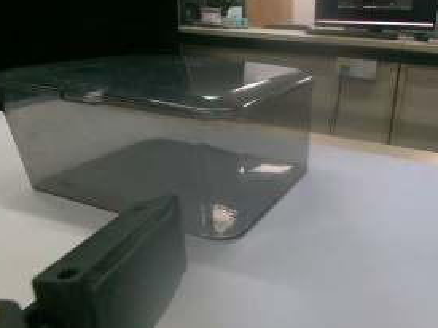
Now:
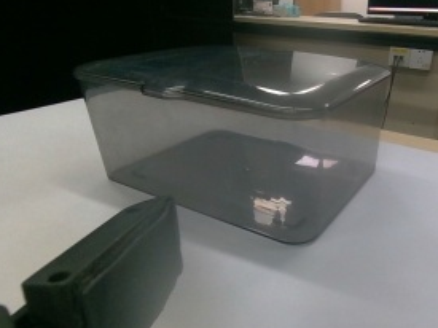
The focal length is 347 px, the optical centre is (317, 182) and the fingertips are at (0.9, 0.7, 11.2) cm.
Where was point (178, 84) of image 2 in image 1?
[99, 89]
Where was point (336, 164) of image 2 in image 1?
[261, 163]
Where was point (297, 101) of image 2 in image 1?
[216, 102]
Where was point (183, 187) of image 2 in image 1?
[114, 193]
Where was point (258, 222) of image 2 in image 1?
[186, 221]
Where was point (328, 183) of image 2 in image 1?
[253, 181]
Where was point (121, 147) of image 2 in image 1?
[45, 155]
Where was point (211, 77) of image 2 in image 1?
[133, 82]
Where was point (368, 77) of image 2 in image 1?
[291, 80]
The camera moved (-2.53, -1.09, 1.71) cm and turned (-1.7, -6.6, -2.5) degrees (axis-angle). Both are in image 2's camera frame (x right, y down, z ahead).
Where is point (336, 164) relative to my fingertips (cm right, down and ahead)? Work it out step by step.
In image 1: (261, 163)
Lens distortion: small
Without the rotation = (261, 163) rotated by (1.7, 6.6, 2.5) degrees = (302, 151)
Parallax in x = 302 - 336 = -34 px
Pixels from centre = 302 - 317 = -15 px
Depth = (focal length × move right - pixels from centre × move ahead) / parallax = (347 × (-2.53) - (-15) × 1.71) / (-34) = (-877.91 - (-25.65)) / (-34) = -852.26 / (-34) = 25.1 cm
Right of the camera = (x - centre x) × depth / focal length = (336 - 317) × 25.1 / 347 = 1.4 cm
Down from the camera = (y - centre y) × depth / focal length = (164 - 182) × 25.1 / 347 = -1.3 cm
From the fingertips = (right, down, depth) - fingertips = (1.4, -1.3, 25.1) - (0.9, 0.7, 11.2) = (0.5, -2.0, 13.9) cm
Between the fingers? no
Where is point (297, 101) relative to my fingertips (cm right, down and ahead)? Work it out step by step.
In image 1: (216, 102)
Lens distortion: small
Without the rotation = (216, 102) rotated by (1.7, 6.6, 2.5) degrees = (261, 90)
Parallax in x = 261 - 297 = -36 px
Pixels from centre = 261 - 317 = -56 px
Depth = (focal length × move right - pixels from centre × move ahead) / parallax = (347 × (-2.53) - (-56) × 1.71) / (-36) = (-877.91 - (-95.76)) / (-36) = -782.15 / (-36) = 21.7 cm
Right of the camera = (x - centre x) × depth / focal length = (297 - 317) × 21.7 / 347 = -1.3 cm
Down from the camera = (y - centre y) × depth / focal length = (101 - 182) × 21.7 / 347 = -5.1 cm
From the fingertips = (right, down, depth) - fingertips = (-1.3, -5.1, 21.7) - (0.9, 0.7, 11.2) = (-2.2, -5.8, 10.5) cm
Between the fingers? no
